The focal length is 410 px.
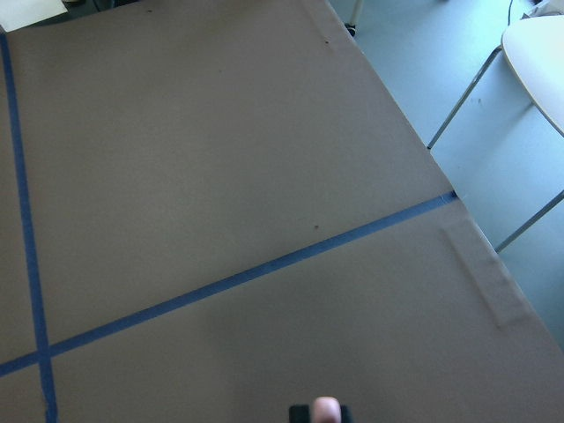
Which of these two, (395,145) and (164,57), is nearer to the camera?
(395,145)

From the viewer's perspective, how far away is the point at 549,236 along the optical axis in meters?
1.26

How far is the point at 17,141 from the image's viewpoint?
0.44 metres

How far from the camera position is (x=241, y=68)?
1.573 feet

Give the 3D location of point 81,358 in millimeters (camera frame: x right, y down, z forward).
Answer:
(-168, 124, 339)

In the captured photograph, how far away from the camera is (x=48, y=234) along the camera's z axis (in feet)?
1.28

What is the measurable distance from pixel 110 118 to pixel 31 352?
0.814ft

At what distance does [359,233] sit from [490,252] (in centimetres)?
11.8

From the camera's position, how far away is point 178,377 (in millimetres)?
331

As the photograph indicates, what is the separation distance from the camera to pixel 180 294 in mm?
362

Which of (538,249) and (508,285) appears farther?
(538,249)

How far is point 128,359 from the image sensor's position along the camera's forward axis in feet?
1.11

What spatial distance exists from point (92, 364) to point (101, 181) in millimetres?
178

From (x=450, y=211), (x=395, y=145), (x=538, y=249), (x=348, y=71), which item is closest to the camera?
(x=450, y=211)

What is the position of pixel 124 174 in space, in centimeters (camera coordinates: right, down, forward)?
(-16.3, -3.6, 41.8)

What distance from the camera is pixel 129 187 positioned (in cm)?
41.2

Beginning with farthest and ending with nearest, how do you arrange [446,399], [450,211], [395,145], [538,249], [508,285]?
1. [538,249]
2. [395,145]
3. [450,211]
4. [508,285]
5. [446,399]

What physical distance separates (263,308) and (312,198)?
0.12m

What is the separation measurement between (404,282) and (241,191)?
17.6 cm

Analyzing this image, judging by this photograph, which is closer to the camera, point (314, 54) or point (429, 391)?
point (429, 391)

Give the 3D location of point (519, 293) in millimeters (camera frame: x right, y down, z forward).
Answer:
(206, 73, 354)

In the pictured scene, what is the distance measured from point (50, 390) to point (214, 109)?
30.8cm

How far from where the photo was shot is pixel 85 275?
1.219 feet
